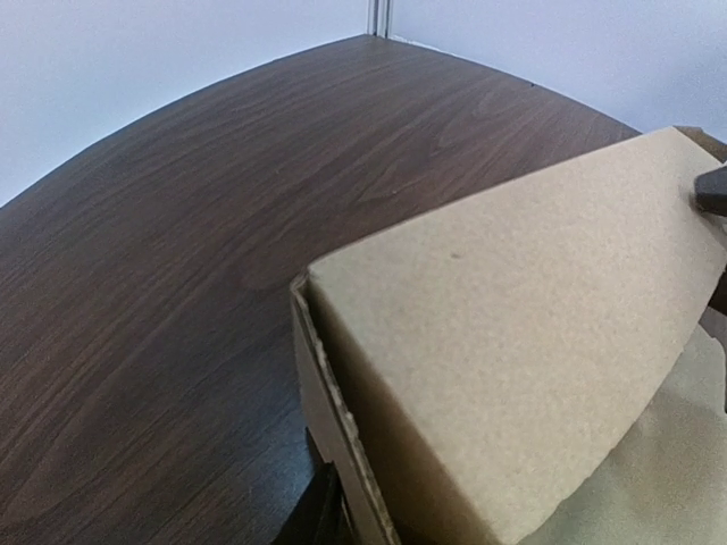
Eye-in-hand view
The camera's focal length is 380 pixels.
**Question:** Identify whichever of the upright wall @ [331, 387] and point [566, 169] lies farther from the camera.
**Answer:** Point [566, 169] sits farther back.

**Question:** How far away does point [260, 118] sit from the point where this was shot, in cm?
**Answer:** Roughly 29.8 cm from the viewpoint.

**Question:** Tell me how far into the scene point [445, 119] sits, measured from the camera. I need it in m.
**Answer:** I'd estimate 0.320 m.

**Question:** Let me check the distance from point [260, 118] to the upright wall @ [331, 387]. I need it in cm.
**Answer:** About 29.3 cm.

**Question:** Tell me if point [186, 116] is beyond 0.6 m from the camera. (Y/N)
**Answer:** N

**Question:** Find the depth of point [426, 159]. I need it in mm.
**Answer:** Depth: 270 mm.

